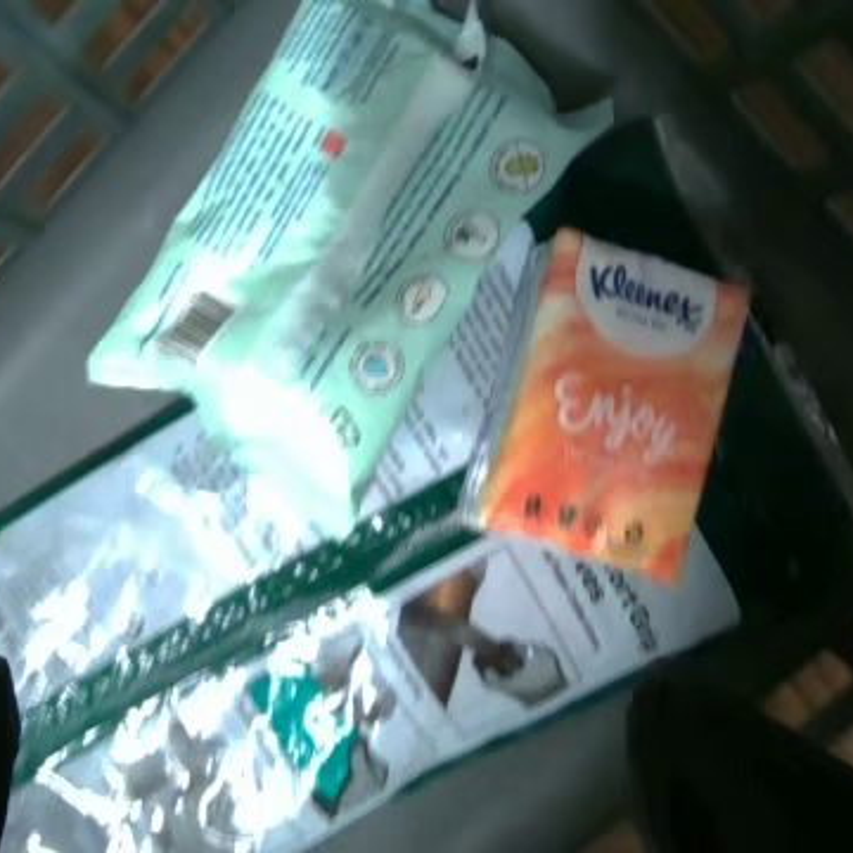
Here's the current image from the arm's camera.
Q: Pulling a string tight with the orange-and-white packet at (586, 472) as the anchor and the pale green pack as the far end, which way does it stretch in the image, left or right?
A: left
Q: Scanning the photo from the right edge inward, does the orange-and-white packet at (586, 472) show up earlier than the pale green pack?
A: yes
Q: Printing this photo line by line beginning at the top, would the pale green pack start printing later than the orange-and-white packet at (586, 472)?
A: no
